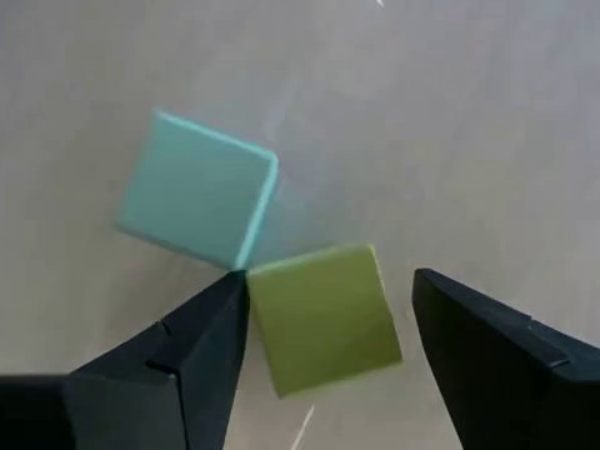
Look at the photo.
Input: Camera-to-teal cube @ (x=199, y=188) range?
[A] 6.2 cm [B] 15.3 cm [C] 9.7 cm [D] 24.1 cm
Output: C
Input: Pixel (x=46, y=46) is how far from the camera?
[A] 12.1 cm [B] 19.9 cm
Output: A
Input: Depth check: which is nearer the camera, pixel (x=320, y=223) or the yellow-green cube @ (x=324, y=318)?
[A] the yellow-green cube @ (x=324, y=318) [B] pixel (x=320, y=223)
Output: A
Input: Of pixel (x=493, y=135) and pixel (x=366, y=304), which lies nearer to the camera?
[A] pixel (x=493, y=135) [B] pixel (x=366, y=304)
Output: B
